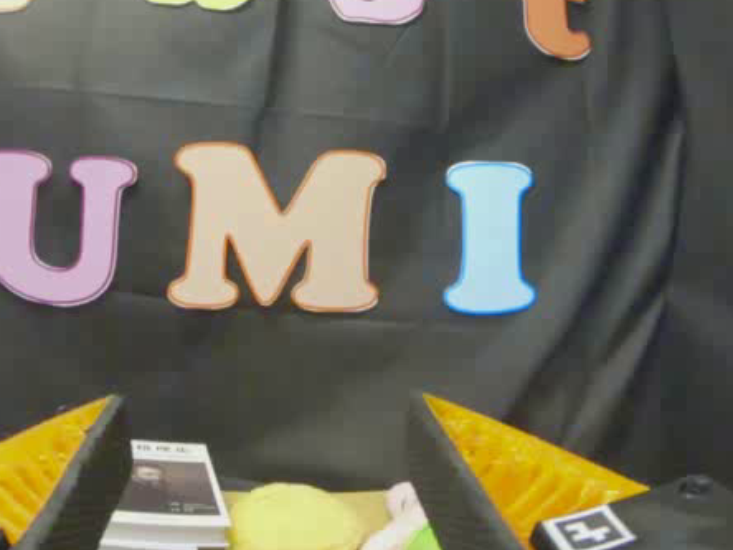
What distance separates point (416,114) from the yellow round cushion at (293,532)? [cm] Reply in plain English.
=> Straight line: 80.5 centimetres.
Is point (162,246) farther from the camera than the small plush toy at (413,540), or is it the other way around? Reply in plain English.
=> Point (162,246).
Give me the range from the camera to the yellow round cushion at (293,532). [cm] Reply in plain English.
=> Estimated at 55.3 centimetres.
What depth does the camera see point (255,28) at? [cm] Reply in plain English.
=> It's 90.3 centimetres away.
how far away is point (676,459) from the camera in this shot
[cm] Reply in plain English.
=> 90.4 centimetres from the camera.
